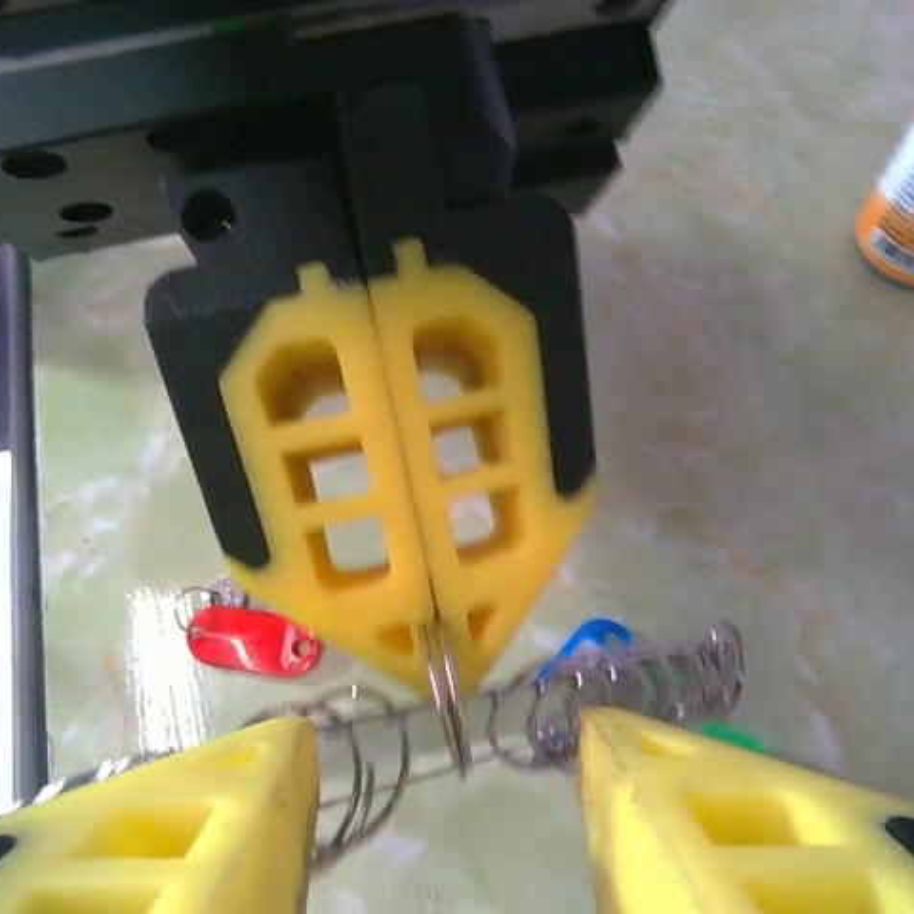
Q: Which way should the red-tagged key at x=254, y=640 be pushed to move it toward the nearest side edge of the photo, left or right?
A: left
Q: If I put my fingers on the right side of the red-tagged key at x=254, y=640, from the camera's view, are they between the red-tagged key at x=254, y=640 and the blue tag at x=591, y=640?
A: yes
